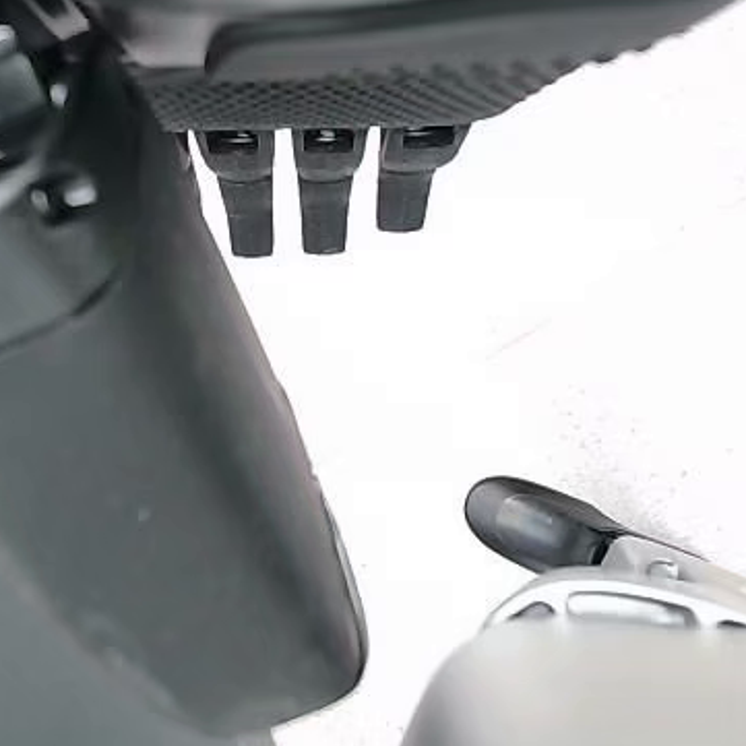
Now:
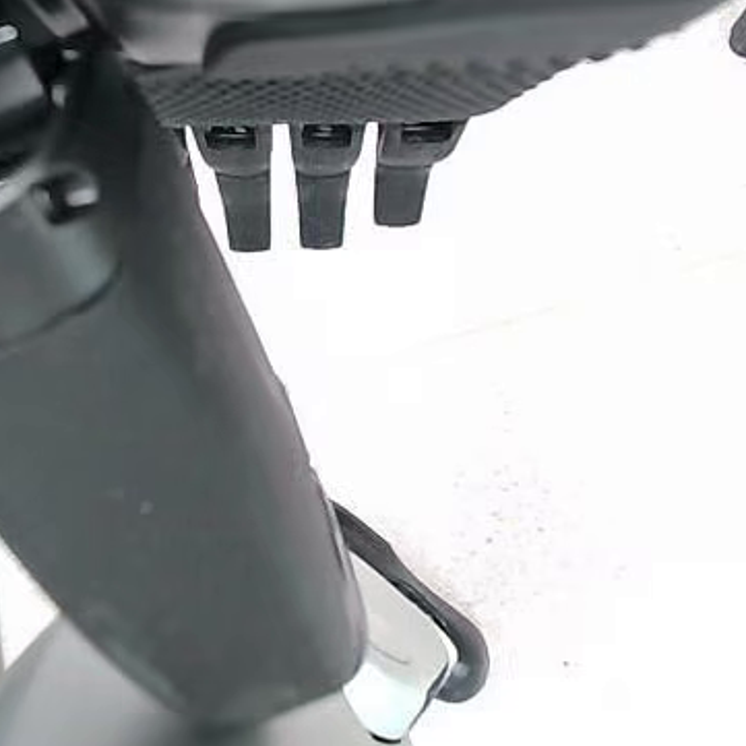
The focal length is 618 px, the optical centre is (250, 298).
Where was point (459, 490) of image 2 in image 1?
[684, 407]
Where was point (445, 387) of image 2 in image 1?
[633, 318]
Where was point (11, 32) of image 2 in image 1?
on the gripper
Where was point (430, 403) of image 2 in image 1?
[624, 337]
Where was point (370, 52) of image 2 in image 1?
on the gripper
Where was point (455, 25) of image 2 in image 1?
on the gripper
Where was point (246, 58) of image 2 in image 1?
on the gripper
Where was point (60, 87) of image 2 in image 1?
on the gripper
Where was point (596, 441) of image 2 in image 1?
out of view
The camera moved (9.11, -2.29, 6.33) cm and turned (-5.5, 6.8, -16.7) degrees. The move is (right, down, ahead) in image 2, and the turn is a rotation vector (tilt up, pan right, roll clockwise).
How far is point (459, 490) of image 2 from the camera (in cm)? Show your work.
In image 1: (684, 407)
Lens distortion: small
With the camera's turn undone = (684, 407) rotated by (5.5, -6.8, 16.7) degrees = (540, 441)
Shift in x = 540 - 459 = 81 px
Pixels from centre = 540 - 250 = 290 px
Depth = (focal length × move right - pixels from centre × move ahead) / shift = (618 × 9.11 - 290 × 6.33) / 81 = (5629.98 - 1835.7) / 81 = 3794.28 / 81 = 46.8 cm
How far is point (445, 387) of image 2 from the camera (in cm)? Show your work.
In image 1: (633, 318)
Lens distortion: small
With the camera's turn undone = (633, 318) rotated by (5.5, -6.8, 16.7) degrees = (525, 352)
Shift in x = 525 - 445 = 80 px
Pixels from centre = 525 - 250 = 275 px
Depth = (focal length × move right - pixels from centre × move ahead) / shift = (618 × 9.11 - 275 × 6.33) / 80 = (5629.98 - 1740.75) / 80 = 3889.23 / 80 = 48.6 cm
